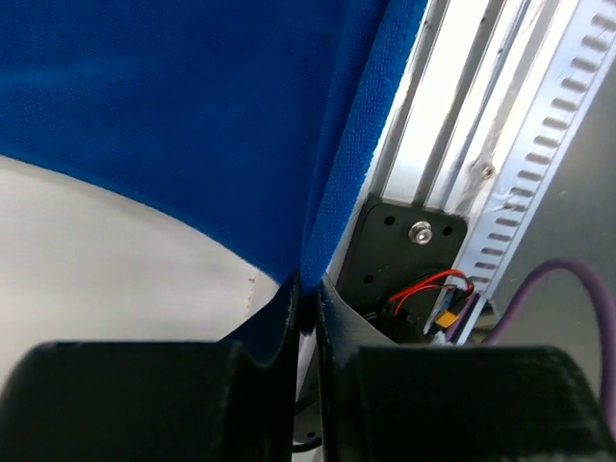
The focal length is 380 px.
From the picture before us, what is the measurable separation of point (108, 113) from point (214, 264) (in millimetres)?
95

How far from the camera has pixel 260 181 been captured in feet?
0.663

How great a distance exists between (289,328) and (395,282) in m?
0.167

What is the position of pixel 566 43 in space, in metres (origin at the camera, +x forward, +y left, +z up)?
(0.204, -0.140, 0.104)

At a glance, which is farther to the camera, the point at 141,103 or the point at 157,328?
the point at 157,328

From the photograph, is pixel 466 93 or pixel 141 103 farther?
pixel 466 93

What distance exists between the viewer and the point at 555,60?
0.207 m

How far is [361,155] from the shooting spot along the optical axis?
0.414 ft

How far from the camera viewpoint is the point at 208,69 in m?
0.181

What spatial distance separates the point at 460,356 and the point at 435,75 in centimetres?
19.8

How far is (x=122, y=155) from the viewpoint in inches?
7.28

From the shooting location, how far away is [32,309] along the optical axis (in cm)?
20.8

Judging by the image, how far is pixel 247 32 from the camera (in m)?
0.177

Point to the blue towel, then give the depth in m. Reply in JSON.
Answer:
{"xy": [193, 115], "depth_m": 0.188}

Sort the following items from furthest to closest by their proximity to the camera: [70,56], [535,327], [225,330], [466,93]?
[535,327]
[225,330]
[466,93]
[70,56]

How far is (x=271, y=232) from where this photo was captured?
0.205 m

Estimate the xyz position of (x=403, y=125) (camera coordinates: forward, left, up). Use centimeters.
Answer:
(20.9, -5.1, 6.0)

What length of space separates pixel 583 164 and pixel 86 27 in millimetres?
289
